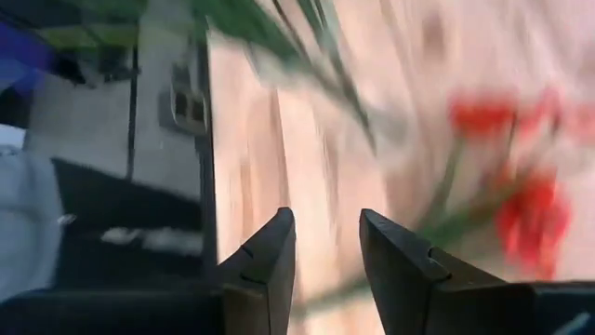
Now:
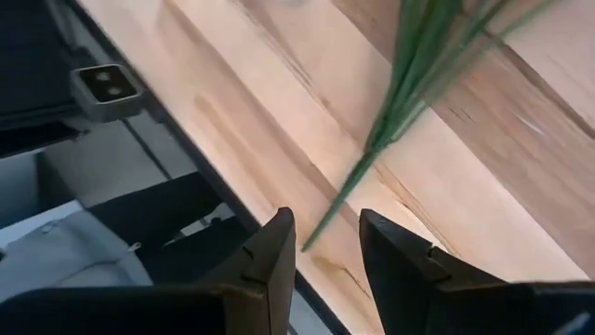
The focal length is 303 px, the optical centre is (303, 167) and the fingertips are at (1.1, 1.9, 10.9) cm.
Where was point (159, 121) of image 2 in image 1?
[199, 153]
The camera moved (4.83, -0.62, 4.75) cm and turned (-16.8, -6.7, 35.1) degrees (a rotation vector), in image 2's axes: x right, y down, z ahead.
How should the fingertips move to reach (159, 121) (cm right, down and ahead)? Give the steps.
Same point in image 1: (199, 153)
Lens distortion: small
With the camera's turn undone = (199, 153) rotated by (16.8, 6.7, -35.1) degrees = (218, 121)
Disparity in x = 218 - 159 = 59 px
Pixels from centre = 218 - 303 = -85 px
Depth = (focal length * move right - pixels from centre * move ahead) / disparity = (303 * 4.83 - (-85) * 4.75) / 59 = (1463.49 - (-403.75)) / 59 = 1867.24 / 59 = 31.6 cm
Right of the camera ~ -15.1 cm
Down from the camera ~ -4.9 cm
Offset = (right, down, depth) - fingertips = (-15.1, -4.9, 31.6) - (1.1, 1.9, 10.9) = (-16.2, -6.8, 20.7) cm
If I closed now, would that point be between the fingertips? no
